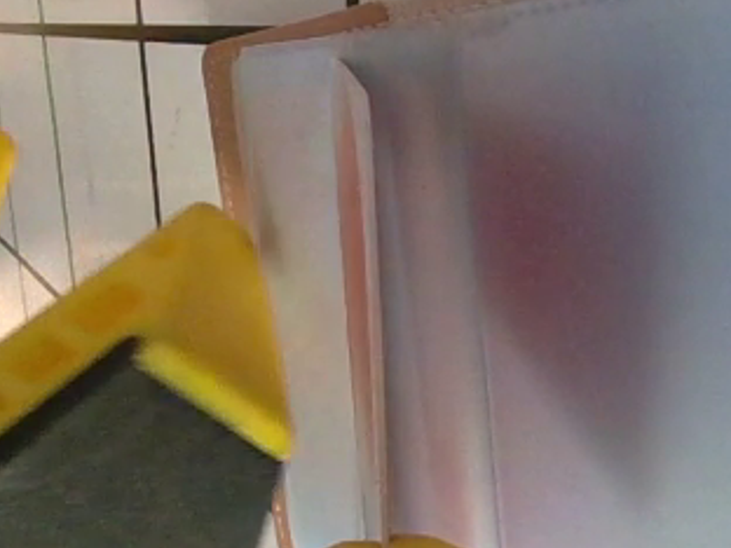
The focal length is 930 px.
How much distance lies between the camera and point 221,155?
0.172 metres

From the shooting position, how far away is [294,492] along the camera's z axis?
17.1 cm

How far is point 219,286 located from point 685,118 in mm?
82

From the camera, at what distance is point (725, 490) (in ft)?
0.278

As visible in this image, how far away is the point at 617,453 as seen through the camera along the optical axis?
3.79 inches

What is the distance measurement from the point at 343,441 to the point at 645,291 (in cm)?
7.1

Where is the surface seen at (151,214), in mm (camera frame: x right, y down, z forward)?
(-55, -15, 238)

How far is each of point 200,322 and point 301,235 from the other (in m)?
0.023

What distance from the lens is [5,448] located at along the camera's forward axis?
0.113m

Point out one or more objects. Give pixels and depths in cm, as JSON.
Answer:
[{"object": "red card", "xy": [554, 228], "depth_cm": 9.8}]

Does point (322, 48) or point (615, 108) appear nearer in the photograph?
point (615, 108)

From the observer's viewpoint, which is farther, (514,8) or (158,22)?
(158,22)

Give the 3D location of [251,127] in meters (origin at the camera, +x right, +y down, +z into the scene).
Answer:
(-0.019, -0.025, 0.157)

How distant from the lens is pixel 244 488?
138 millimetres

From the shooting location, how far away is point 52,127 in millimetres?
315

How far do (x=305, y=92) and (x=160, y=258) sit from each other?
3.3 centimetres

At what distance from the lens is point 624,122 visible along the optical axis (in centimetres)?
8.7
